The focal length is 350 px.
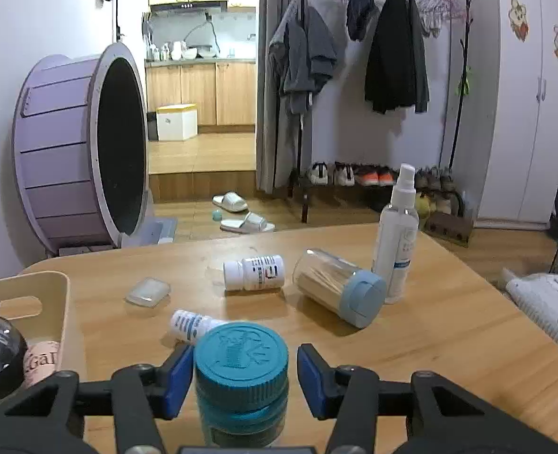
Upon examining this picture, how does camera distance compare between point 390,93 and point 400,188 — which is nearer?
point 400,188

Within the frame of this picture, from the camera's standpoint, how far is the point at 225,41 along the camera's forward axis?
3.449 m

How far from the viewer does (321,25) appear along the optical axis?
158.1 cm

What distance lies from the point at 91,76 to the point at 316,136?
1.373m

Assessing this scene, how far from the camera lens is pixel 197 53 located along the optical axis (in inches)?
125.87

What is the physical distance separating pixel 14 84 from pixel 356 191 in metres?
1.906

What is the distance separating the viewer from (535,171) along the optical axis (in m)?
1.803

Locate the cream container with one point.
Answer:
(65, 301)

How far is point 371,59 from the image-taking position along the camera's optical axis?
1.799 metres

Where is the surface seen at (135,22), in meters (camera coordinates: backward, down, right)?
(-2.557, -1.854, -1.195)

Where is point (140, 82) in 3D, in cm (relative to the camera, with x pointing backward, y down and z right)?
(-141.4, -67.1, -60.6)

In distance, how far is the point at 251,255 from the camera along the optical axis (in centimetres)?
42.5

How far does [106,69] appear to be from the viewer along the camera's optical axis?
0.950 m

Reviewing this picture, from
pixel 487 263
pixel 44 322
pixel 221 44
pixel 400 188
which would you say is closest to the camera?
pixel 44 322

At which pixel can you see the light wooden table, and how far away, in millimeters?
(439, 353), 276 millimeters

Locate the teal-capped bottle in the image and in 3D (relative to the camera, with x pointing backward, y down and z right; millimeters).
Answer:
[240,377], at (-129, 59, -14)

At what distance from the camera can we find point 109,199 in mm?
1535

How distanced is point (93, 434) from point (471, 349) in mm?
324

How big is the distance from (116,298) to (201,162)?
2.032 metres

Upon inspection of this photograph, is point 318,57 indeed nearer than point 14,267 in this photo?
No
